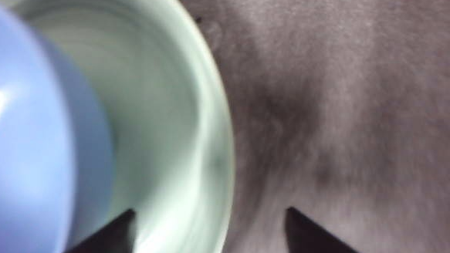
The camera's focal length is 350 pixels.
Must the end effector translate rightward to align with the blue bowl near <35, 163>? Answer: nope
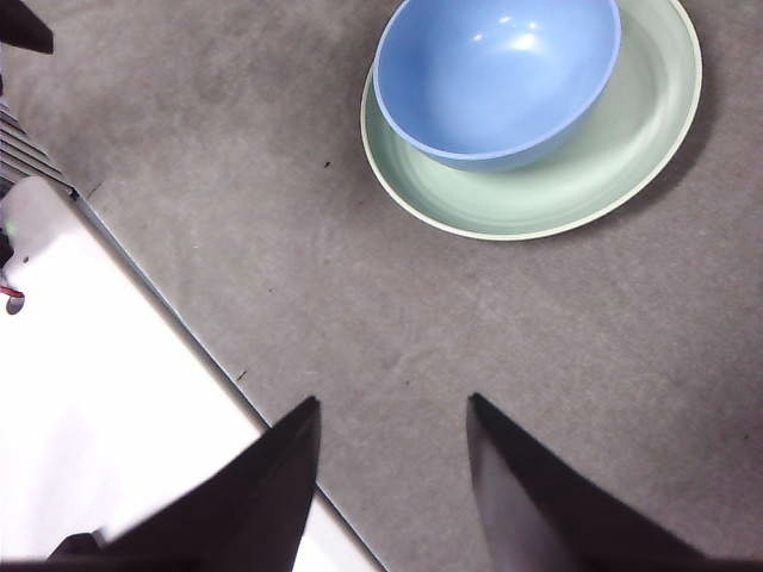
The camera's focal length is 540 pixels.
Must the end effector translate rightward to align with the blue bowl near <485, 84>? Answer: yep
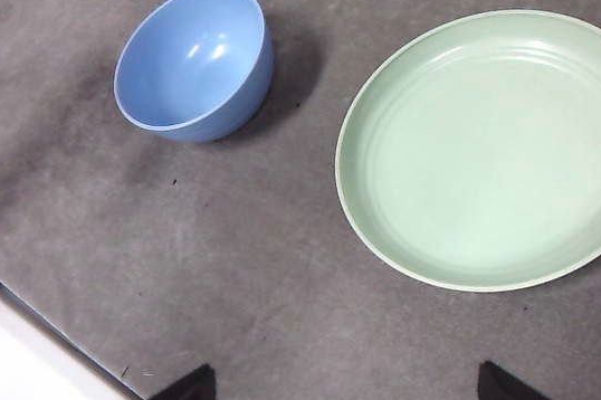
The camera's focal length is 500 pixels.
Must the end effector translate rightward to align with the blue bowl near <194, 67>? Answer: nope
